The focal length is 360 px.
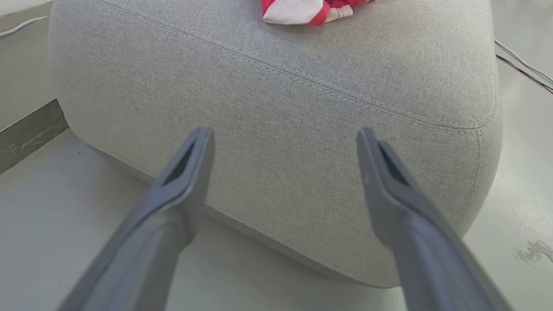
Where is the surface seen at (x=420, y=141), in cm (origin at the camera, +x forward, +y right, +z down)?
(31.0, 12.4, -1.3)

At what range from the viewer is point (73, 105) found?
17.47 inches

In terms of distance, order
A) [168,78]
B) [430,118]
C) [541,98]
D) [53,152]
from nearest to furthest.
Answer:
[430,118], [168,78], [53,152], [541,98]

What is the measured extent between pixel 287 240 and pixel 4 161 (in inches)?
17.88

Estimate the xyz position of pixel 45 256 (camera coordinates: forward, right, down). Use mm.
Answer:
(480, -306, 134)

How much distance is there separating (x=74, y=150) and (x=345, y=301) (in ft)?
1.624

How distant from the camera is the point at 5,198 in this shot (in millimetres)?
524

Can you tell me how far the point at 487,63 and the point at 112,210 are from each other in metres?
0.532

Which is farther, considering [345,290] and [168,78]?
[345,290]

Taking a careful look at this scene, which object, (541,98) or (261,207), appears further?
(541,98)

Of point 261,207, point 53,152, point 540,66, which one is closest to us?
point 261,207

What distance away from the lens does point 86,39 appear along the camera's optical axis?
0.376 meters

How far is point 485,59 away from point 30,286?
60.1cm

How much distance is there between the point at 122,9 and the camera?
0.358m

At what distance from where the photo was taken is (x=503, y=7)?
1550 millimetres

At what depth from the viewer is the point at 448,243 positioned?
0.234 ft

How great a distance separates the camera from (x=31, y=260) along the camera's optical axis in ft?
1.551

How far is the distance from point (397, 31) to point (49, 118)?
0.560 m

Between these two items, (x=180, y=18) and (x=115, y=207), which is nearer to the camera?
(x=180, y=18)

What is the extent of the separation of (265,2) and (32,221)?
450 millimetres

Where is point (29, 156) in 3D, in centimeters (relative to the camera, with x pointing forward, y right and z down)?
(58.0, -40.6, 0.2)

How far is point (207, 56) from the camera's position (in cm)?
33.7

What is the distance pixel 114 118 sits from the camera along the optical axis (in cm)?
41.9
